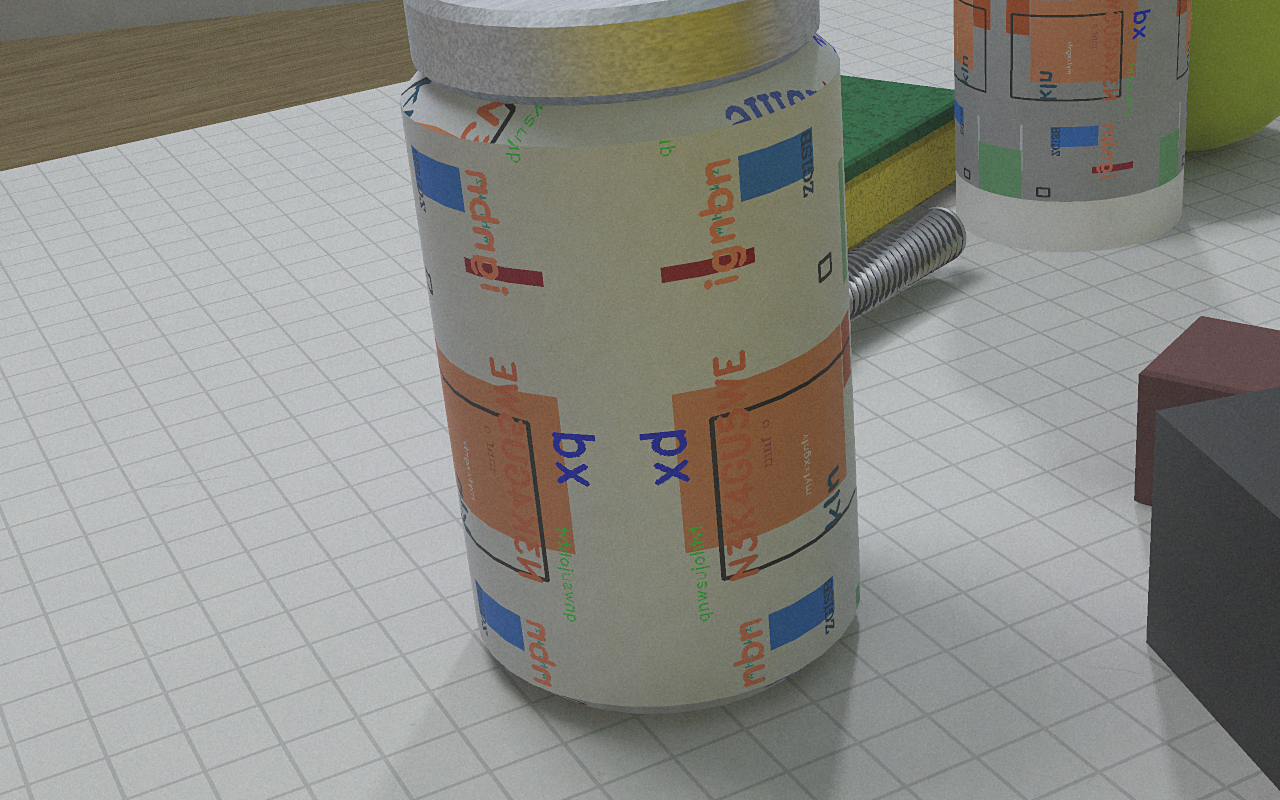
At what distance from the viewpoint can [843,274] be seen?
32.5 cm

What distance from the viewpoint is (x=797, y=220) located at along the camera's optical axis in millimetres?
304

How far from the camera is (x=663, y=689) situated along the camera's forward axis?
0.33 metres

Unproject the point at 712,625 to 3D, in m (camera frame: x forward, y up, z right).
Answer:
(0.326, -0.040, 0.013)

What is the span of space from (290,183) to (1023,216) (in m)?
0.25

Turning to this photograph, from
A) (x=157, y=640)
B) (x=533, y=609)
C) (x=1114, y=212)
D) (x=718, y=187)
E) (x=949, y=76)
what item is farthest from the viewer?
(x=949, y=76)

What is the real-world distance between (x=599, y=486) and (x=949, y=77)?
0.40 m

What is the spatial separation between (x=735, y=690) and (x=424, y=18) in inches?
5.10

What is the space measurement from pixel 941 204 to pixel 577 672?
27.0 cm

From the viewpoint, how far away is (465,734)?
0.34 meters

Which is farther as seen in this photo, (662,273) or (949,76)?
(949,76)

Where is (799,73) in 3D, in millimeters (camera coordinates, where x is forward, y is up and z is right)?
(301, 53, 26)

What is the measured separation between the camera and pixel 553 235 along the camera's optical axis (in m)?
0.29

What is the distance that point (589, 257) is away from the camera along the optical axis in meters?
0.29

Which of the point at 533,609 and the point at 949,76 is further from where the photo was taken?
the point at 949,76

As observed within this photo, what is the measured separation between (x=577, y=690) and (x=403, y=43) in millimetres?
3175

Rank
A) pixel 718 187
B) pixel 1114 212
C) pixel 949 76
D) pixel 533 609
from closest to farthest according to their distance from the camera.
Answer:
pixel 718 187
pixel 533 609
pixel 1114 212
pixel 949 76

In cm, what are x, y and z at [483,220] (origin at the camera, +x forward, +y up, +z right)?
(29.9, 2.9, -2.5)

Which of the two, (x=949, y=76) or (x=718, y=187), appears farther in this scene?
(x=949, y=76)

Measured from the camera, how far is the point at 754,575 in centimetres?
32.5

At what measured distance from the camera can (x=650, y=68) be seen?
0.28m

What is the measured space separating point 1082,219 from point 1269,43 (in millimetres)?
87

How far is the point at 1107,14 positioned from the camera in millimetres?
487
